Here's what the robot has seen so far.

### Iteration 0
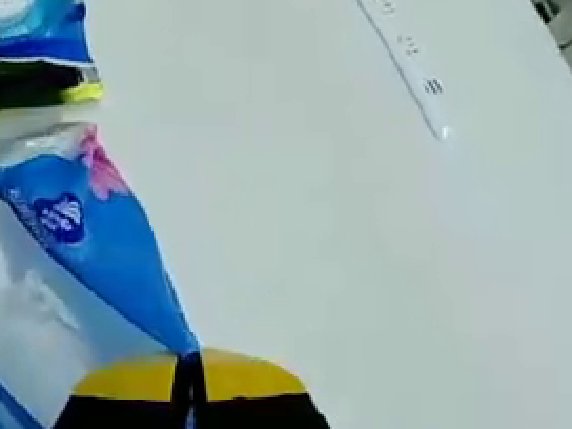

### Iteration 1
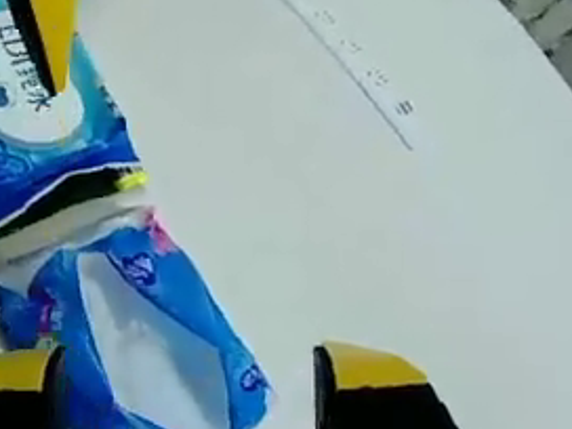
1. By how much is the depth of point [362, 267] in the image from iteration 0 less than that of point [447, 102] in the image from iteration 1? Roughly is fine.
221 mm
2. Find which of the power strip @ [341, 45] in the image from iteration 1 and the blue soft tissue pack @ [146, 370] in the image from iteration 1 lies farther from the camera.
the power strip
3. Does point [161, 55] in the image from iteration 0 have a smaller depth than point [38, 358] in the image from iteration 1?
no
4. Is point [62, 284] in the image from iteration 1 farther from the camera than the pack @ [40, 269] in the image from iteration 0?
yes
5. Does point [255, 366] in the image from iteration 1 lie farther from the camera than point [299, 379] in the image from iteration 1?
no
